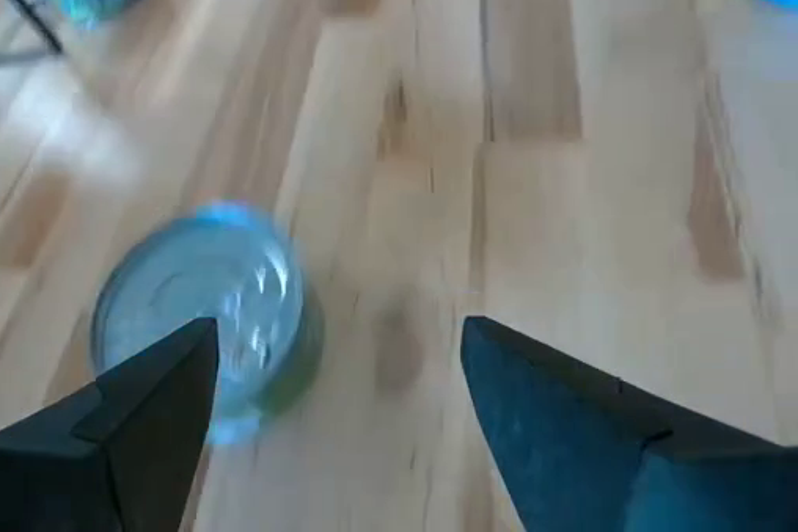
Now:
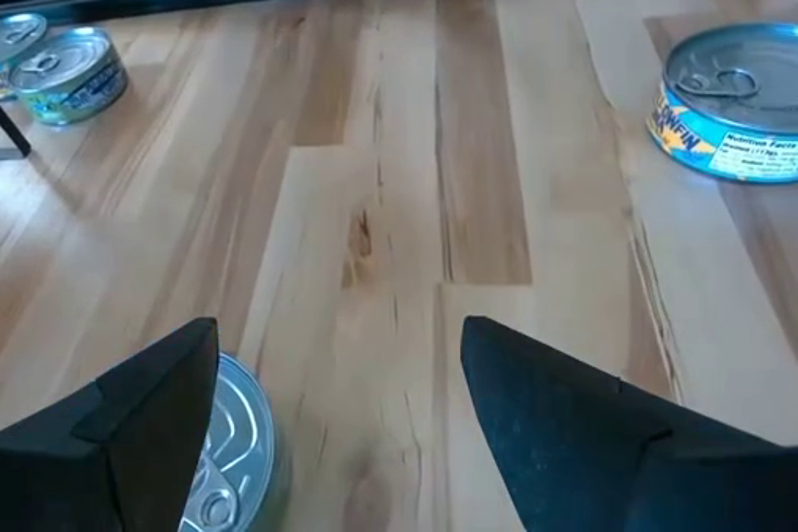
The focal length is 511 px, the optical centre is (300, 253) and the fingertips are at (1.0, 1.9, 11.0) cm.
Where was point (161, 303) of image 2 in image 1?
[193, 186]
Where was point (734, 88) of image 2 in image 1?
out of view
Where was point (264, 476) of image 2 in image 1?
[292, 328]
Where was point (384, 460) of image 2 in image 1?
[417, 313]
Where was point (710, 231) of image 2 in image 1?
out of view
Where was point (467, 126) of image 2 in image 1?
out of view
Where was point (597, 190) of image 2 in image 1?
[667, 33]
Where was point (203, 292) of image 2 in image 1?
[234, 174]
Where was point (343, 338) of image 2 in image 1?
[378, 202]
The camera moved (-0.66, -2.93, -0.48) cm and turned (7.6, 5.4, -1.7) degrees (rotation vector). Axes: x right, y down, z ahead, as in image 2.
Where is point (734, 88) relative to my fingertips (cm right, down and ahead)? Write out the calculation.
Match in image 1: out of view, so can't triangulate
Depth: about 23.9 cm
Right of the camera: about 20.6 cm
Down from the camera: about -7.9 cm
Offset = (right, down, depth) - fingertips = (20.6, -7.9, 23.9) - (1.0, 1.9, 11.0) = (19.6, -9.8, 12.9) cm
Between the fingers? no
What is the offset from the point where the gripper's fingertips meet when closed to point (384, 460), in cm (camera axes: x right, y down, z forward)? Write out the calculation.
Match in image 1: (417, 313)
Lens distortion: small
Corrected for the turn = (417, 313) rotated by (-7.6, -5.4, 1.7) degrees = (367, 384)
Disparity in y = 384 - 460 = -76 px
Pixels from centre = 384 - 253 = 131 px
Depth = (focal length * move down - pixels from centre * move ahead) / disparity = (511 * (-2.93) - 131 * (-0.48)) / (-76) = (-1497.23 - (-62.88)) / (-76) = -1434.35 / (-76) = 18.9 cm
Right of the camera = (x - centre x) * depth / focal length = (384 - 300) * 18.9 / 511 = 3.1 cm
Down from the camera = (y - centre y) * depth / focal length = (460 - 253) * 18.9 / 511 = 7.7 cm
Offset = (right, down, depth) - fingertips = (3.1, 7.7, 18.9) - (1.0, 1.9, 11.0) = (2.1, 5.8, 7.9) cm
Between the fingers? no
